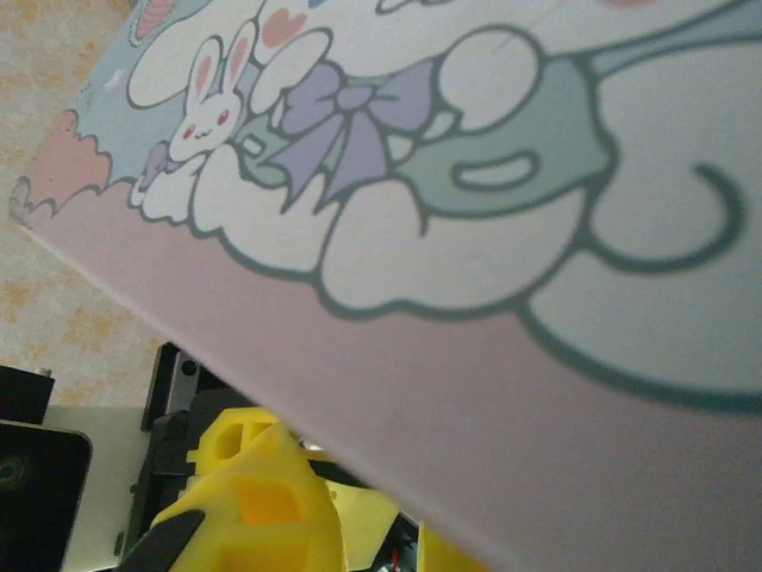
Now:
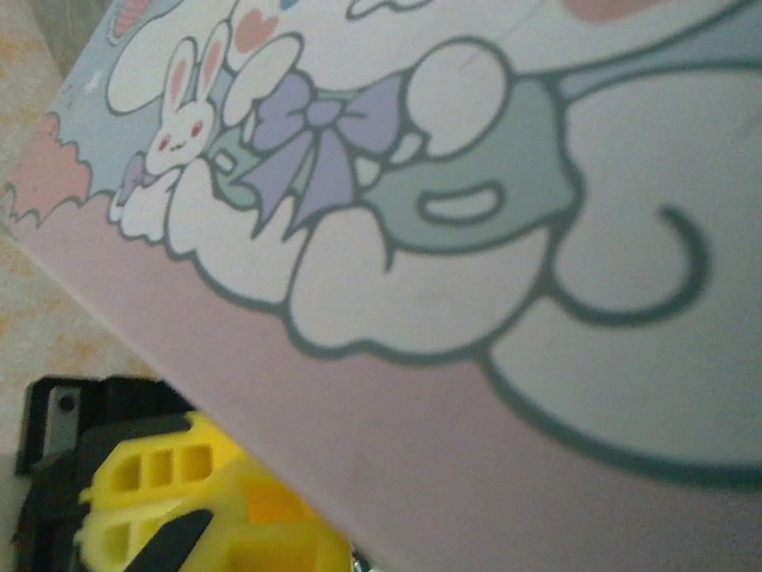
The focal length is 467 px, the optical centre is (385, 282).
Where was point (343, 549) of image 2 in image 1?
moved
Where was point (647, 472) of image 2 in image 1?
moved
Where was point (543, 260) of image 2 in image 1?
moved
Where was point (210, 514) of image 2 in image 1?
on the gripper
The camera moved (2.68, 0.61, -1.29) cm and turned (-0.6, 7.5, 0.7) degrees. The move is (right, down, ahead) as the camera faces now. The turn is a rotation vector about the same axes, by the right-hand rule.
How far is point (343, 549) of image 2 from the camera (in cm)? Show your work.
Same point in image 1: it moved, so can't triangulate
Depth by eye ≈ 5.6 cm
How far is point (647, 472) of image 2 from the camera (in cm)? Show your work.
Same point in image 1: it moved, so can't triangulate
Depth by eye ≈ 3.2 cm
